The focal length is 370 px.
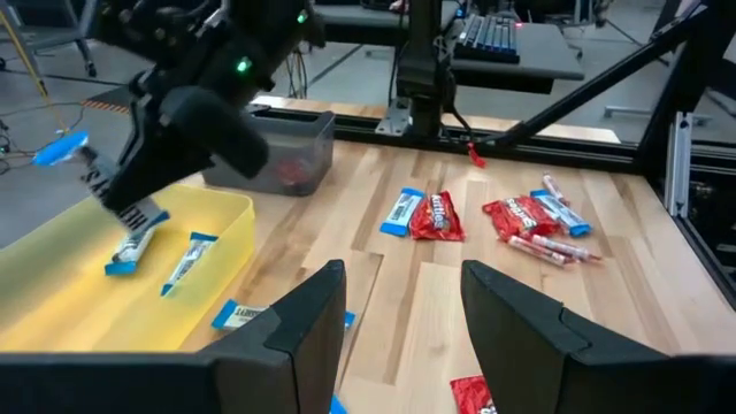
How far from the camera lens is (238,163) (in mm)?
221

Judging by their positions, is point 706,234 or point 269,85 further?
point 706,234

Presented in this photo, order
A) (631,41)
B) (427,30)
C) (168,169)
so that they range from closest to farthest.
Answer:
1. (168,169)
2. (427,30)
3. (631,41)

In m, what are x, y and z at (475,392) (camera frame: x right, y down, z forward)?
(0.084, 0.147, 0.298)

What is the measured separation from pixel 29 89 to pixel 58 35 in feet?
1.938

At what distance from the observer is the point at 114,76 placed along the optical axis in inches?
144.47

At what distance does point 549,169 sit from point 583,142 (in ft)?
0.347

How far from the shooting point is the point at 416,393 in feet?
0.998

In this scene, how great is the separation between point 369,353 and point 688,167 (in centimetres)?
51.9

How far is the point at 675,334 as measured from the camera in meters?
0.352

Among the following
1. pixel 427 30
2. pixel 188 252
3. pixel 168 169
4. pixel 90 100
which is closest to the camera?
pixel 168 169

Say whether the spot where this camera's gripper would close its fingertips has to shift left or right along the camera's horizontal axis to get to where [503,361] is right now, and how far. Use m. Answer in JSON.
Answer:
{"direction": "right", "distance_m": 0.018}

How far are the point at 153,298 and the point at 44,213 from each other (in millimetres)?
2179

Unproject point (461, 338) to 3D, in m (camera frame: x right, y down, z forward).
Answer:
(0.084, 0.120, 0.347)

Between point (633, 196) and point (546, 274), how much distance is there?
0.250 metres

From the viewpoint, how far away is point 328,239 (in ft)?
1.514

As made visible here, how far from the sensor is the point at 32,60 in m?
3.366

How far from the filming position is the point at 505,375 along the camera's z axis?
79 millimetres

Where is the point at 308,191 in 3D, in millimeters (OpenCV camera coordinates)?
(-90, -27, 535)

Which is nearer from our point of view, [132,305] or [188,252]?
[132,305]

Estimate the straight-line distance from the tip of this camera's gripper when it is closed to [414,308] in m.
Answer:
0.279

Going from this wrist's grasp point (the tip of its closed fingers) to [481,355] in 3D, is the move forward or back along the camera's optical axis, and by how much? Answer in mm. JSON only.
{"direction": "back", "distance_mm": 18}

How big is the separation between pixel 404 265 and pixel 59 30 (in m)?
4.812

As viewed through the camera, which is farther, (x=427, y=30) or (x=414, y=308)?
(x=427, y=30)

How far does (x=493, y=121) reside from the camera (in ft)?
2.470

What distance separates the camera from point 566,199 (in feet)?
1.764

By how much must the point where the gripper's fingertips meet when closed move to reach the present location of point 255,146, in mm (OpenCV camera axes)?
(-80, -57, 114)
